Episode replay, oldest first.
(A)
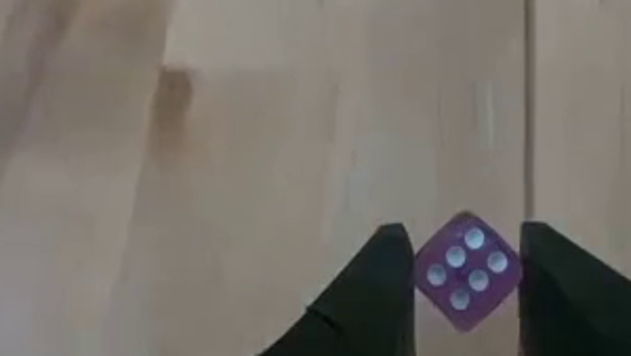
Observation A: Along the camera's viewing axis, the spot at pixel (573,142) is 13.9 cm out.
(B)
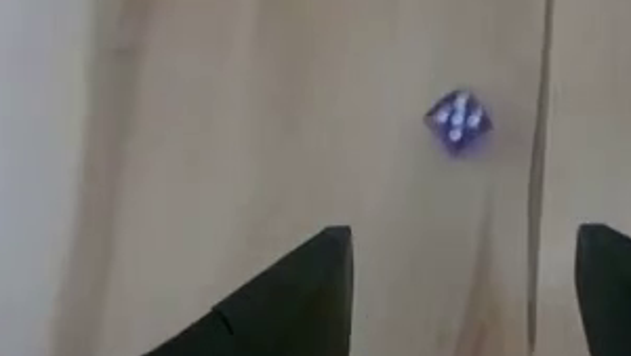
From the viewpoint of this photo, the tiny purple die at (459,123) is 18.4 cm away.
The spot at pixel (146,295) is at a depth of 19.9 cm.
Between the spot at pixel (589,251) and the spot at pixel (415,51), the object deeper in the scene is the spot at pixel (415,51).
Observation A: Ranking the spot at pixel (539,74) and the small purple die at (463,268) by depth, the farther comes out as the spot at pixel (539,74).
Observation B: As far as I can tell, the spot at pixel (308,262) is 9.1 cm from the camera.
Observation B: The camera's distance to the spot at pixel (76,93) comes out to 21.4 cm.
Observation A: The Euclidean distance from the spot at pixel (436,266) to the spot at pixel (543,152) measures 5.1 cm.
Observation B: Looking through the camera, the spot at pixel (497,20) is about 18.7 cm away.
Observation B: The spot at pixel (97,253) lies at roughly 20.4 cm from the camera.
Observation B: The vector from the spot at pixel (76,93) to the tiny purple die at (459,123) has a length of 11.5 cm.
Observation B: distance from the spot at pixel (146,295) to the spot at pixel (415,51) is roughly 10.1 cm
